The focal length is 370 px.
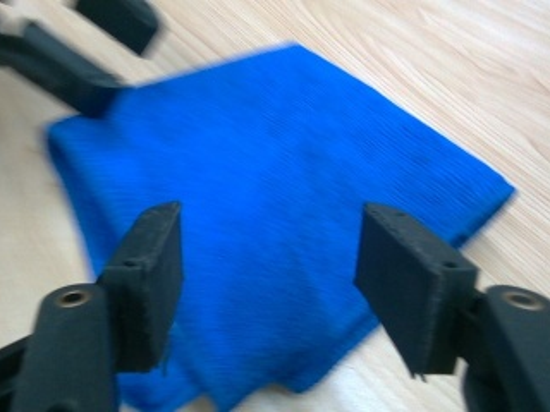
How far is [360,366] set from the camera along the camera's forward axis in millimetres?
146

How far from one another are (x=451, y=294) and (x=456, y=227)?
0.10 m

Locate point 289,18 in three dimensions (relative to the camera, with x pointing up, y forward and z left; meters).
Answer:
(0.142, 0.284, -0.010)

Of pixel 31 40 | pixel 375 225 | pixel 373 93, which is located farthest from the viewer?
pixel 373 93

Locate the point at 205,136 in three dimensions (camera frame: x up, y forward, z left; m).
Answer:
(0.033, 0.177, 0.034)

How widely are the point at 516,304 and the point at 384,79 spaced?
208 millimetres

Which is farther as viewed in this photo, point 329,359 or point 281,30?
point 281,30

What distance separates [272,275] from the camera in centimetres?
14.3

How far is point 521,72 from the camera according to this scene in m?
0.27

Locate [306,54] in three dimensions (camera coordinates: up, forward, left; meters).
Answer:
(0.088, 0.218, -0.018)

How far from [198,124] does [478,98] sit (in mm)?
178

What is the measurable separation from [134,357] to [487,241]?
0.17 metres

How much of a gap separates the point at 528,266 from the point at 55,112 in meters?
0.26

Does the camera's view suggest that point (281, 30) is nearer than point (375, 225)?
No

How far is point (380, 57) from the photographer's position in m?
0.26

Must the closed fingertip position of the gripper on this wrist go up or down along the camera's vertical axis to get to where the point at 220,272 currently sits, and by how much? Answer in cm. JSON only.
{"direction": "down", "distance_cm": 1.9}

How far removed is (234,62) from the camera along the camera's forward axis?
207mm

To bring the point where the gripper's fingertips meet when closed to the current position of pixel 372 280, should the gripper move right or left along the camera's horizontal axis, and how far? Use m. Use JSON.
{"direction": "right", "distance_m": 0.026}

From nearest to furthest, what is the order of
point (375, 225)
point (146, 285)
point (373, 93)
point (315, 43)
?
point (146, 285), point (375, 225), point (373, 93), point (315, 43)

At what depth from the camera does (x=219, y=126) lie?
0.18m

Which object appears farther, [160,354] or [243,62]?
[243,62]

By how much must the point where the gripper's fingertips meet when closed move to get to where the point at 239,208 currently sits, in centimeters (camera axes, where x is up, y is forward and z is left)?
(0.5, 4.4, 1.3)

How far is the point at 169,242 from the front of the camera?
8.2cm

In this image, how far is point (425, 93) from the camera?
0.24m

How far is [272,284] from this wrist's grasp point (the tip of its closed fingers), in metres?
0.04

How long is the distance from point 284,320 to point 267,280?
0.02 meters

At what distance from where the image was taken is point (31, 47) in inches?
5.06
